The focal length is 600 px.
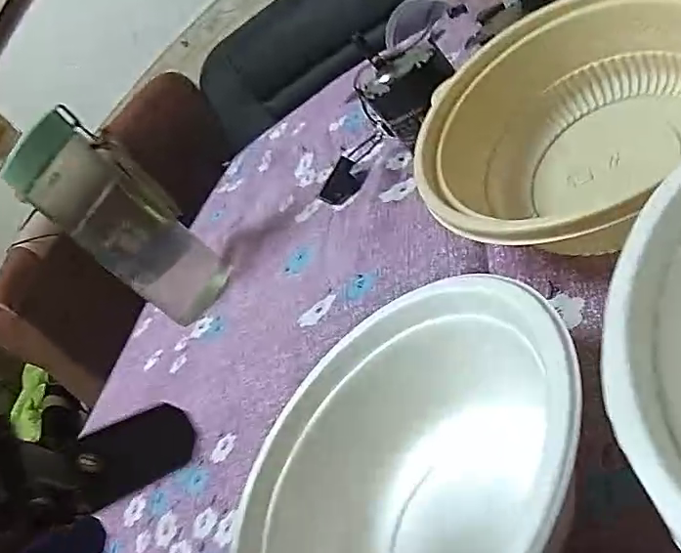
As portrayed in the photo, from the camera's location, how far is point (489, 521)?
0.168 m

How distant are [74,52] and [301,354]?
209.0cm

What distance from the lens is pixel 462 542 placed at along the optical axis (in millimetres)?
171

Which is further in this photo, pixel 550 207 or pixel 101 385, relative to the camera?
pixel 101 385

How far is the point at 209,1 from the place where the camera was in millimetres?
1741

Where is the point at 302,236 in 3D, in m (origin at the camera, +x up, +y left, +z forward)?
(0.029, 0.028, 0.437)

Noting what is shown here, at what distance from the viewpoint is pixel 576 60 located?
0.849ft

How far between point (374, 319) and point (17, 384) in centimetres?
351.0

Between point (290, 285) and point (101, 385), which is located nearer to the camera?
point (290, 285)

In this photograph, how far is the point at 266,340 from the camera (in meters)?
0.357

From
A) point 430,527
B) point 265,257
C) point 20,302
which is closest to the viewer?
point 430,527

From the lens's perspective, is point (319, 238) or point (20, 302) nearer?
point (319, 238)

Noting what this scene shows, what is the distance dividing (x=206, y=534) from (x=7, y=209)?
2.824 meters

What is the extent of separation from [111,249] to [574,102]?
0.350 m

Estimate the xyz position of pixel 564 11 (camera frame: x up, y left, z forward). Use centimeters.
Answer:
(13.0, -9.5, 25.2)

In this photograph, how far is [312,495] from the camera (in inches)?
8.03

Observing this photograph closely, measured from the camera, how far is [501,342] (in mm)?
169

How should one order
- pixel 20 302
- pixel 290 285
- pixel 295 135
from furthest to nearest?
pixel 20 302, pixel 295 135, pixel 290 285

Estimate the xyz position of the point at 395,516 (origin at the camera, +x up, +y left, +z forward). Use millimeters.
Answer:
(-83, -17, 198)

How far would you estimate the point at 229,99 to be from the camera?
166.4 centimetres

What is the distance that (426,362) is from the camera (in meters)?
0.198

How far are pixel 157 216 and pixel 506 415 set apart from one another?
0.363 metres

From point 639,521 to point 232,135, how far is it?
1674 millimetres
